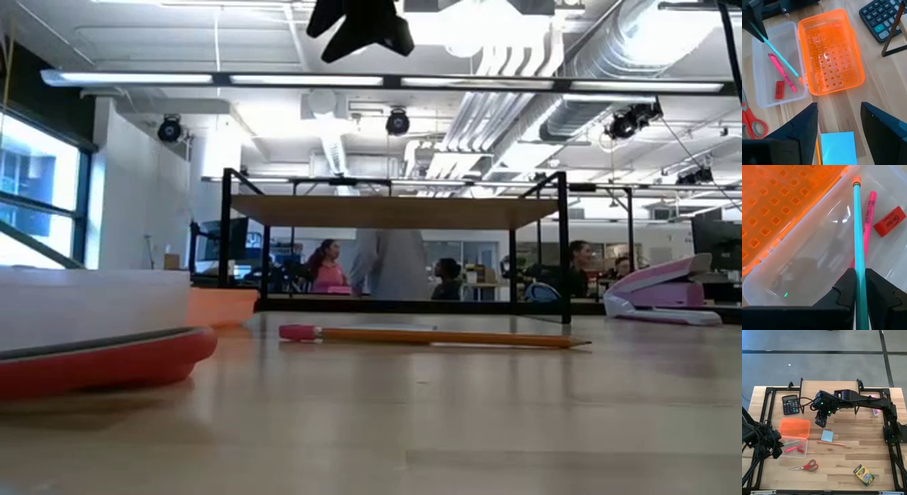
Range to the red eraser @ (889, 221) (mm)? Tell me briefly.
Around 202mm.

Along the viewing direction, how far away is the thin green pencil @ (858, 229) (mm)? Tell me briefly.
I'd estimate 116mm.

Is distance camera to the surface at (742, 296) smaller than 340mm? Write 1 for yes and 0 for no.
1

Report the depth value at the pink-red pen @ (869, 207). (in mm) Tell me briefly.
Estimated at 202mm.

